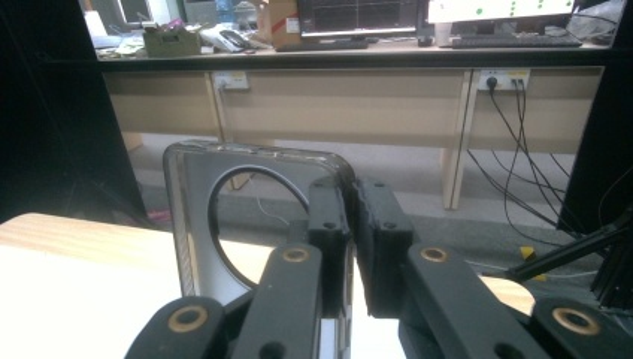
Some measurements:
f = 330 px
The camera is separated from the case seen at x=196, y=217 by 0.5 ft.
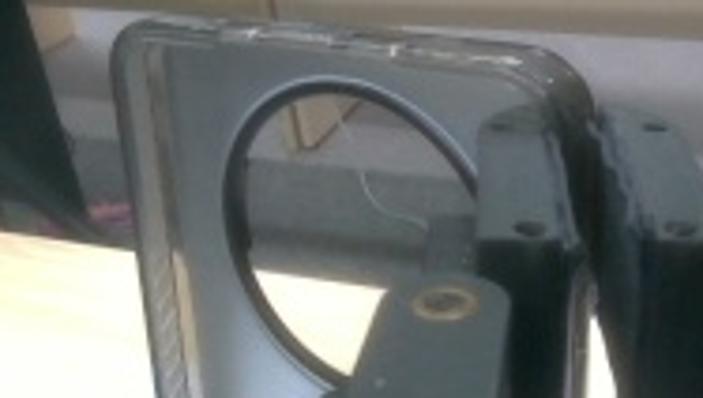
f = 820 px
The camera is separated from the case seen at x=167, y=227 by 0.6 ft.
